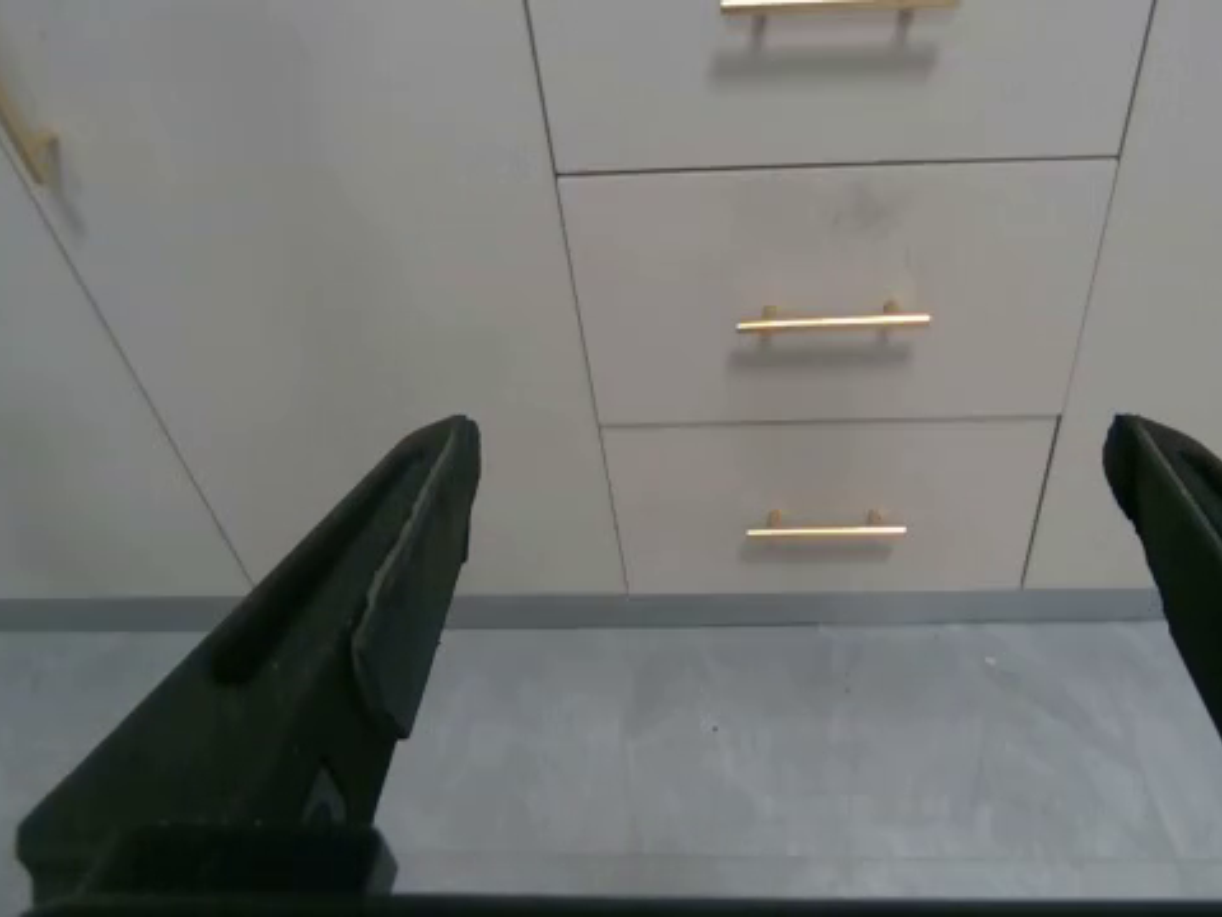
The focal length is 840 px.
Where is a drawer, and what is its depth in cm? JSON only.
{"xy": [958, 240], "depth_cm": 61.8}
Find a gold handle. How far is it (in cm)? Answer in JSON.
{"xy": [36, 141], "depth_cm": 59.5}
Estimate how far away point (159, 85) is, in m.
0.568
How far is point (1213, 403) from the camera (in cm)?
69.8
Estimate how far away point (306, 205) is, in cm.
61.7
